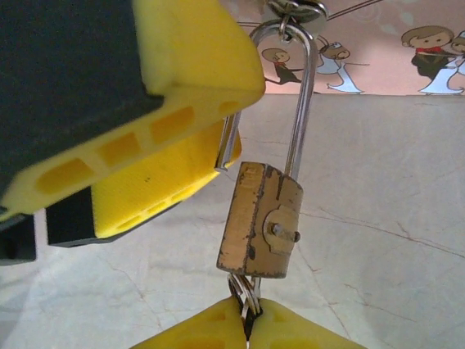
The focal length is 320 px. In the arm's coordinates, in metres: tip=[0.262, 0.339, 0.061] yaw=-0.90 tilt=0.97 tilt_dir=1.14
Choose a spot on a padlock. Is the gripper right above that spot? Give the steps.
Padlock: pixel (260, 233)
Going straight down, the gripper lands at: (312, 319)
Error right in the image: about 0.015 m (as if seen from straight overhead; perspective puts the point's pixel left of the landing spot)
Error up in the image: about 0.019 m
Image right, in the arm's axes = (cos(yaw), sin(yaw)) = (cos(-0.90), sin(-0.90)) = (0.622, -0.783)
Image up, in the arm's axes = (-sin(yaw), cos(yaw)) = (0.783, 0.622)
Move = error right * image right + error up * image up = 0.015 * (0.622, -0.783) + 0.019 * (0.783, 0.622) = (0.024, 0.000) m
Target = tip + move = (0.262, 0.339) + (0.024, 0.000) = (0.286, 0.339) m
Distance to move = sqrt(0.024^2 + 0.000^2) = 0.024 m
Lined up (within 0.02 m)? 0.024 >= 0.02, so no
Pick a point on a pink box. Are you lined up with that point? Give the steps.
Pink box: pixel (382, 47)
Going straight down, the gripper lands at: (312, 319)
Error right in the image: about 0.048 m
Error up in the image: about 0.083 m
Image right, in the arm's axes = (cos(yaw), sin(yaw)) = (cos(-0.90), sin(-0.90)) = (0.622, -0.783)
Image up, in the arm's axes = (-sin(yaw), cos(yaw)) = (0.783, 0.622)
Move = error right * image right + error up * image up = 0.048 * (0.622, -0.783) + 0.083 * (0.783, 0.622) = (0.095, 0.014) m
Target = tip + move = (0.262, 0.339) + (0.095, 0.014) = (0.357, 0.353) m
Distance to move = sqrt(0.095^2 + 0.014^2) = 0.096 m
Lined up (within 0.02 m)? 0.096 >= 0.02, so no
